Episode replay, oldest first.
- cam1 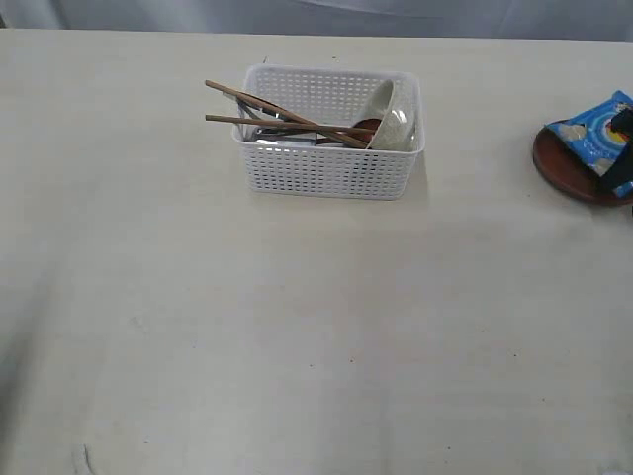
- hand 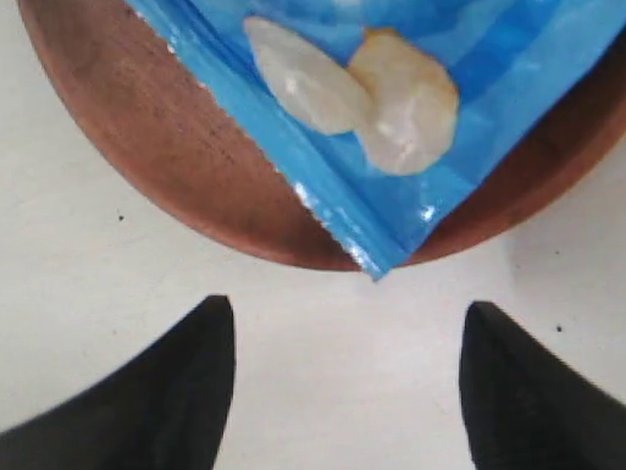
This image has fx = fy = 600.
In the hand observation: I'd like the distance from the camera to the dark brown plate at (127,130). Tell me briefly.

Depth: 152 millimetres.

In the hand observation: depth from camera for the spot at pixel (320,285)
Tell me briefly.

161 millimetres or so.

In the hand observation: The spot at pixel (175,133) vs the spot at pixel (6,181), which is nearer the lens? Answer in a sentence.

The nearer one is the spot at pixel (175,133).

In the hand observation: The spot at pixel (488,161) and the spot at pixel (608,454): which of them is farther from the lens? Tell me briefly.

The spot at pixel (488,161), I'd say.

